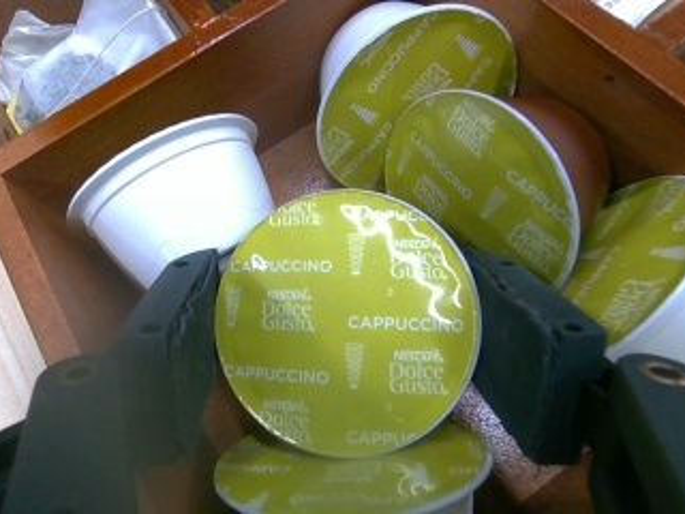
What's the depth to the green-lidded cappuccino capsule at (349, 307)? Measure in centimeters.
8.2 cm
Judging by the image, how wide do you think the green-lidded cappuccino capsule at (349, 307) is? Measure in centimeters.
4.6 cm
